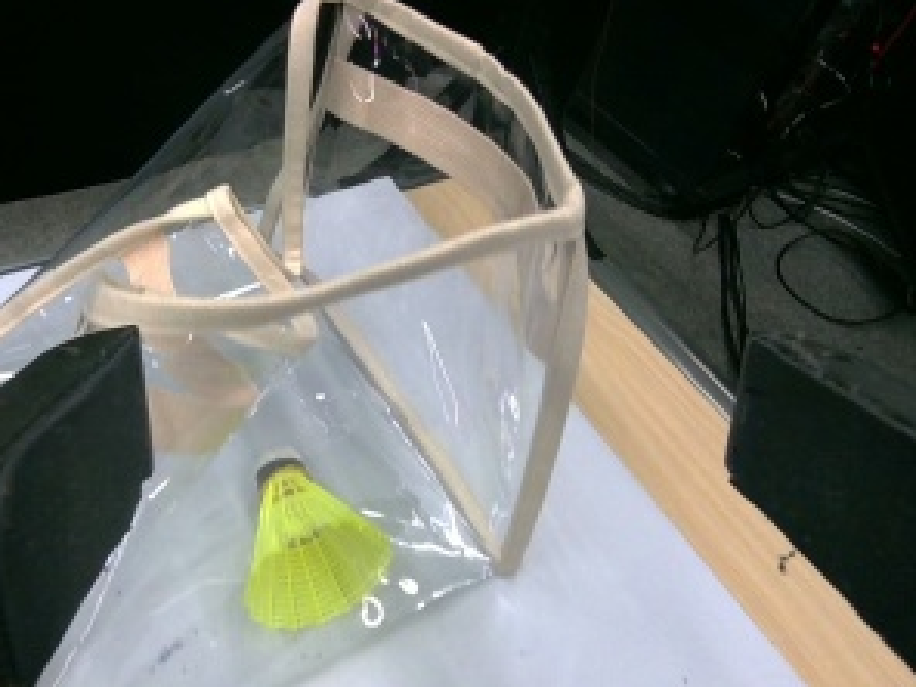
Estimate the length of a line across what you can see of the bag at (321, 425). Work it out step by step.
Physical size ≈ 24.8 cm
Opposite edges: (113, 207), (472, 583)
Size in the image = √((472 − 113)² + (583 − 207)²) = 520 px
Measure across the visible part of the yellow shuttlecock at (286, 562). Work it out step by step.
Physical size ≈ 6.2 cm
Opposite edges: (249, 606), (340, 501)
Size in the image = √((340 − 249)² + (606 − 501)²) = 139 px
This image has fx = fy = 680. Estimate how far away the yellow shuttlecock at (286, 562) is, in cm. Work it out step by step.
Depth = focal length × physical size / size in the image = 680 × 6.2 / 139 = 30.3 cm
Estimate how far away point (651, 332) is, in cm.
46.7
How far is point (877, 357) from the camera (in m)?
1.32
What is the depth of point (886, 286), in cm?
146.3
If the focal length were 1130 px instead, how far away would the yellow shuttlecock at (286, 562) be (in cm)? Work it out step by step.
Depth = focal length × physical size / size in the image = 1130 × 6.2 / 139 = 50.4 cm
